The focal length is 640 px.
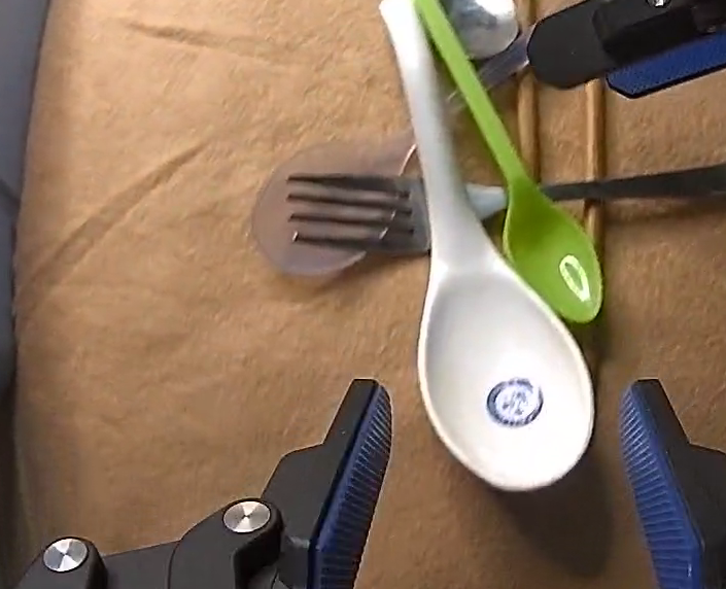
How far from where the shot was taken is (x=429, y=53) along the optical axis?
0.192 meters

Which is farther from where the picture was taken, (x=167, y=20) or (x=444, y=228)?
(x=167, y=20)

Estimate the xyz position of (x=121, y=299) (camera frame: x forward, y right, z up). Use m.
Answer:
(0.180, -0.073, -0.003)

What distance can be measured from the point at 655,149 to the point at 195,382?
0.167m

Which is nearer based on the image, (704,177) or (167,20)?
(704,177)

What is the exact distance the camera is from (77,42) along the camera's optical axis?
0.700 ft

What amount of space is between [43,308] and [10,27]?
10.4 cm

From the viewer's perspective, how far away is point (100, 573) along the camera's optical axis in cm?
7.8

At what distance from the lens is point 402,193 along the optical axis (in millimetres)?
191

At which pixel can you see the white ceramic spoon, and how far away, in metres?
(487, 310), 0.171 metres

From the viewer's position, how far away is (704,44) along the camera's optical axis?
5.85 inches

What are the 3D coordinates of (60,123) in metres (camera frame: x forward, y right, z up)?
(0.203, -0.111, 0.056)

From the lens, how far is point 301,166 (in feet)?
0.639

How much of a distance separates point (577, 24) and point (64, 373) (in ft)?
0.554

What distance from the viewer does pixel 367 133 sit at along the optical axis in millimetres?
201

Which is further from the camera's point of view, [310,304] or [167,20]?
[167,20]

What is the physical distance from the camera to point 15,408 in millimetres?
178

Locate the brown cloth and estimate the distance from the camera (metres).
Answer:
[188, 125], 0.200 metres

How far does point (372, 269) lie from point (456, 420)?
0.175 feet
